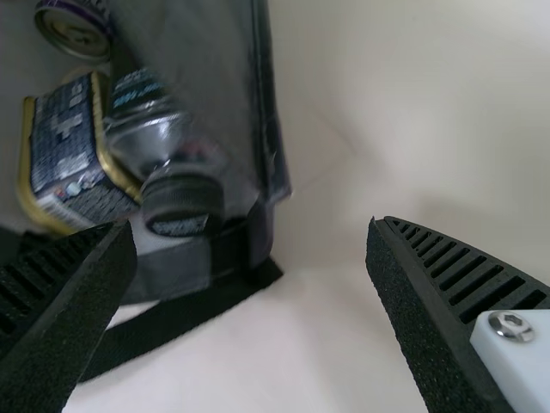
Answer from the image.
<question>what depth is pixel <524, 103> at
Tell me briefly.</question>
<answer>Measured from the camera, pixel <524, 103> is 18 cm away.</answer>
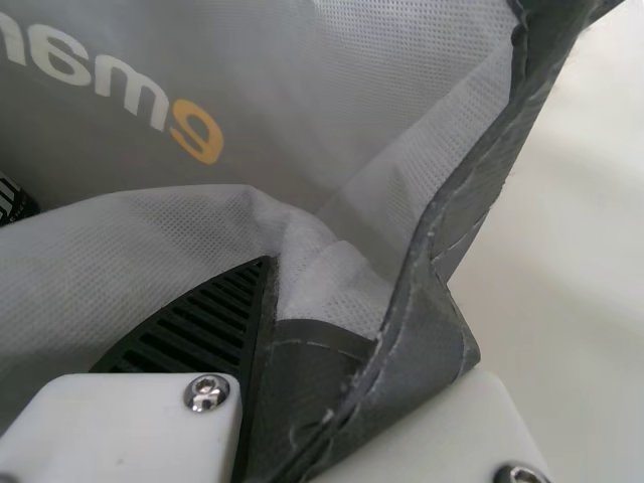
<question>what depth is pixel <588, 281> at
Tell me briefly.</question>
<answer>Measured from the camera, pixel <588, 281> is 27 cm away.</answer>
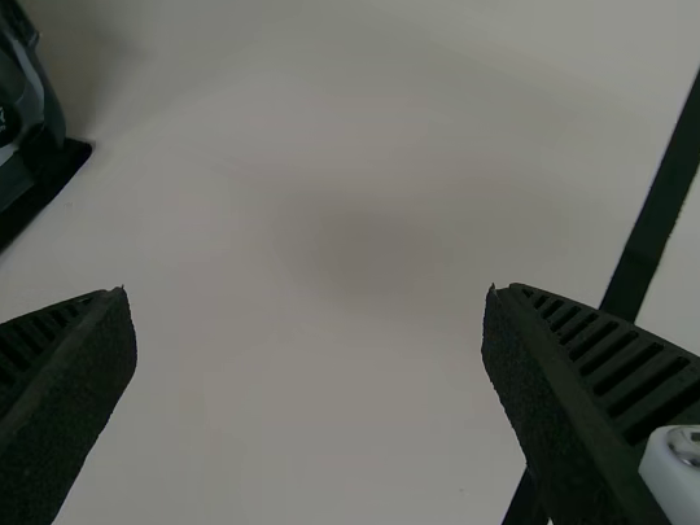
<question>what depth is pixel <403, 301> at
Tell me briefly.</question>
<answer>Measured from the camera, pixel <403, 301> is 27 cm away.</answer>
